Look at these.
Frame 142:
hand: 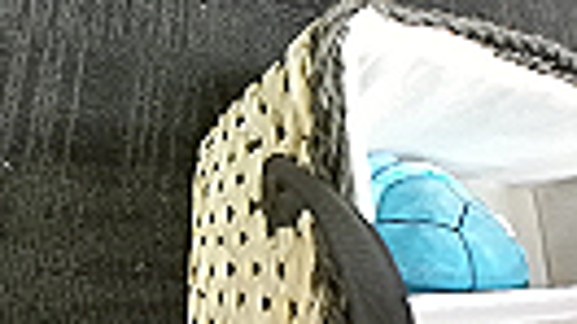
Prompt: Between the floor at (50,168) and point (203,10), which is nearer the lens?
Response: the floor at (50,168)

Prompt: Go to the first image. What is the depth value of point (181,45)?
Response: about 321 millimetres

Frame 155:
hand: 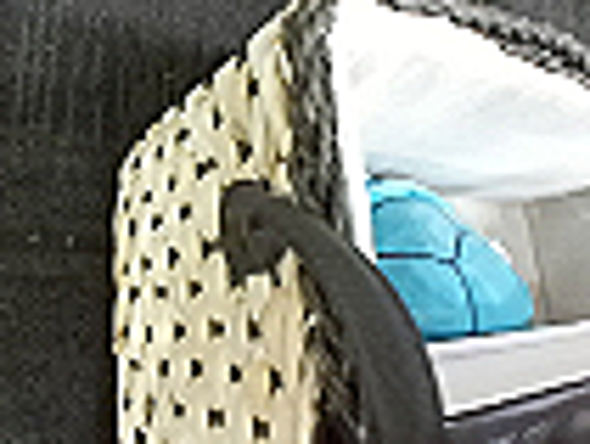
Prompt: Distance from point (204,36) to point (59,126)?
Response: about 130 millimetres

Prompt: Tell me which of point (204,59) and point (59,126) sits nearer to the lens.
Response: point (59,126)

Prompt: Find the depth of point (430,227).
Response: about 305 millimetres

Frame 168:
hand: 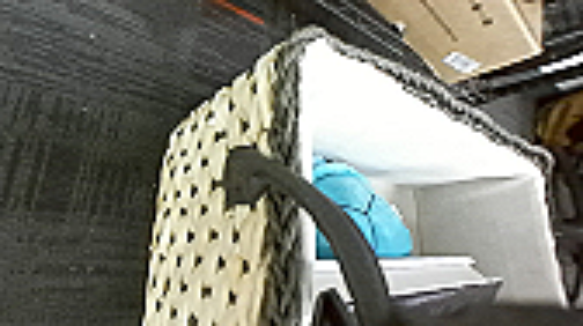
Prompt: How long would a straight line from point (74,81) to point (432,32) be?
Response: about 524 millimetres

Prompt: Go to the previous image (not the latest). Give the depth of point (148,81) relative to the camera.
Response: about 348 millimetres

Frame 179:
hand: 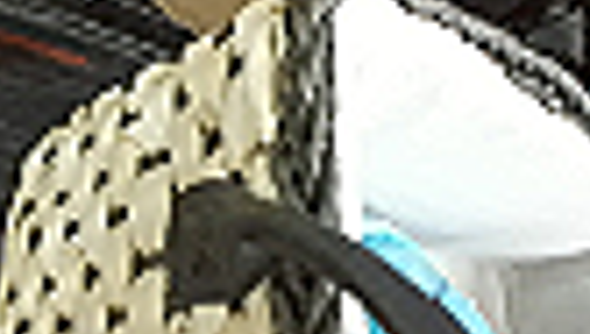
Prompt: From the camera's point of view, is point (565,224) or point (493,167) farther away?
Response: point (565,224)

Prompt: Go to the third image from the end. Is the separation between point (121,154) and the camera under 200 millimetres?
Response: no

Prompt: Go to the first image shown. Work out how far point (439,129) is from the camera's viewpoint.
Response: about 274 millimetres

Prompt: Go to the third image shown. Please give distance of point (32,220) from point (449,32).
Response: about 630 millimetres

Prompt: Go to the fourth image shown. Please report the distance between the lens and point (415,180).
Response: about 354 millimetres

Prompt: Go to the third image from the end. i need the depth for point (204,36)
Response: about 375 millimetres

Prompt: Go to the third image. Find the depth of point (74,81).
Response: about 417 millimetres

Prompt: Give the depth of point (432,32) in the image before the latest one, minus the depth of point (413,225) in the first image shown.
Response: 235 millimetres

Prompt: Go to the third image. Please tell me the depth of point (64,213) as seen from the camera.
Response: about 398 millimetres

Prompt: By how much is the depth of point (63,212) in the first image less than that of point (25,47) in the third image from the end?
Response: 53 millimetres

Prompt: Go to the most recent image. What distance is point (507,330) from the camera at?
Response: about 460 millimetres

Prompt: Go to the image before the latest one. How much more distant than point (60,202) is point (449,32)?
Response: about 76 millimetres

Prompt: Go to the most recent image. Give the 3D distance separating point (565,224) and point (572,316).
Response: about 80 millimetres

